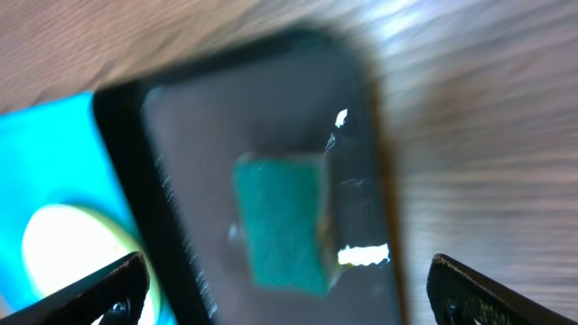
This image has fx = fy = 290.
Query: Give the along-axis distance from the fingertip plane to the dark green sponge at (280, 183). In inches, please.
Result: 3.2 in along the approach axis.
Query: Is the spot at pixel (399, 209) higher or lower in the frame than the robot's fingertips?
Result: In the frame, the spot at pixel (399, 209) appears higher than the robot's fingertips.
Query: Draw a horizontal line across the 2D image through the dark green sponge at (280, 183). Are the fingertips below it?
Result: Yes.
